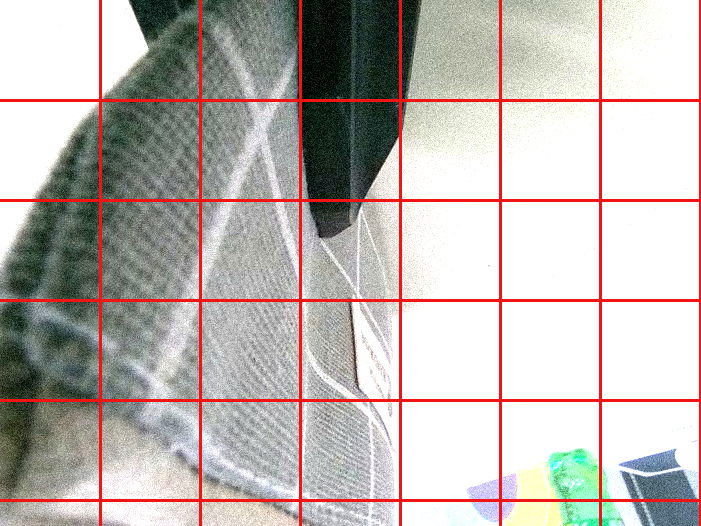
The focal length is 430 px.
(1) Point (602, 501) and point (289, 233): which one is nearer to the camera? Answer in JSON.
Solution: {"result": "point (289, 233)"}
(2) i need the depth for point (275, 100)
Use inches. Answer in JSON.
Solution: {"result_in": 2.2}
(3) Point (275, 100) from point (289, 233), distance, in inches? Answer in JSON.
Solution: {"result_in": 0.7}
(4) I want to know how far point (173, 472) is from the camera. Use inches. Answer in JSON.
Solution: {"result_in": 1.8}
